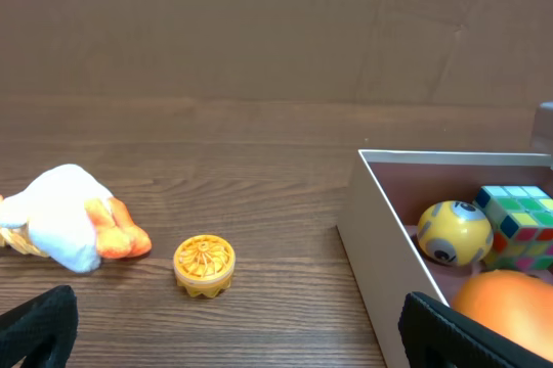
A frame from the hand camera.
In the camera view, does sliding the white plush toy near [62, 221] toward the yellow ball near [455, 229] mean moving it right or left?
1) left 2) right
2)
Suppose the robot picks up the white plush toy near [62, 221], then the yellow ball. Which way does its hand move between the picks, right or left?
1) left 2) right
2)
Cropping slivers off the image's upper edge, which object is lost sooner, the orange toy near [509, 301] or the yellow ball?
1) the yellow ball 2) the orange toy
1)
Which would a lidar pulse from the camera bounce back from later: the yellow ball or the orange toy near [509, 301]?
1) the yellow ball 2) the orange toy
1)
On a centred gripper, which side is a bumper pad against the multicoloured cube near [527, 216] least needed, left or right?
1) right 2) left
2)
Going to the orange toy near [509, 301] and then back again, does the gripper move leftward first, in the camera's view?
1) yes 2) no
2)
